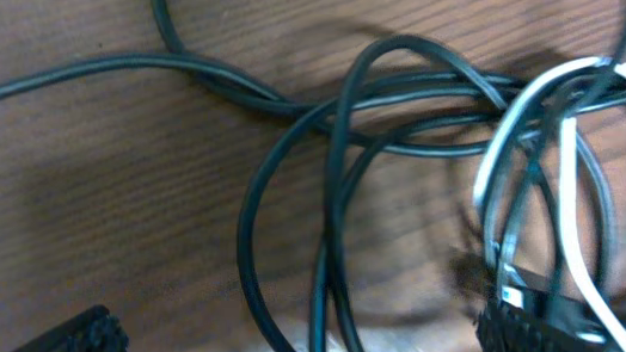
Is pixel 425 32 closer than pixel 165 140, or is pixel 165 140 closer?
pixel 165 140

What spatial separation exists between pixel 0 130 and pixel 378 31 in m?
0.13

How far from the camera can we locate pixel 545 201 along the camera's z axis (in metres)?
0.15

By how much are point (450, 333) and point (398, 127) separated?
77mm

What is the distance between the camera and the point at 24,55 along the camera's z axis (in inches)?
4.67

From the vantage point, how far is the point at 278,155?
0.13 meters

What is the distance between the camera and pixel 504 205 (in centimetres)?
14.9

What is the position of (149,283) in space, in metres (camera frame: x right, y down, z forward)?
(-0.051, 0.034, 0.119)

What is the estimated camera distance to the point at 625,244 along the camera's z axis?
0.525 feet

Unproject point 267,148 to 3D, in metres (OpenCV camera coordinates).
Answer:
(-0.016, -0.009, 0.132)

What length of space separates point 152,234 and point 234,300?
0.111 ft

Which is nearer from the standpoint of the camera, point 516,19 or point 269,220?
point 269,220

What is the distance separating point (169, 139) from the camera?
125mm

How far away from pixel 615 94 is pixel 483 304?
3.70 inches

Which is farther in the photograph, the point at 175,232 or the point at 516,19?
the point at 516,19

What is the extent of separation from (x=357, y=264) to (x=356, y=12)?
0.09 metres

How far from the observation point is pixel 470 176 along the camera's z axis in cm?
14.8

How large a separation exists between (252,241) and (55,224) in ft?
0.20

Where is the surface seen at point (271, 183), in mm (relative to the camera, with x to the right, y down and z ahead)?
(-14, 3, 131)

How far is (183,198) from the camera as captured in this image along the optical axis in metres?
0.12

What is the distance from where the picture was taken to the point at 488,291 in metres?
0.14
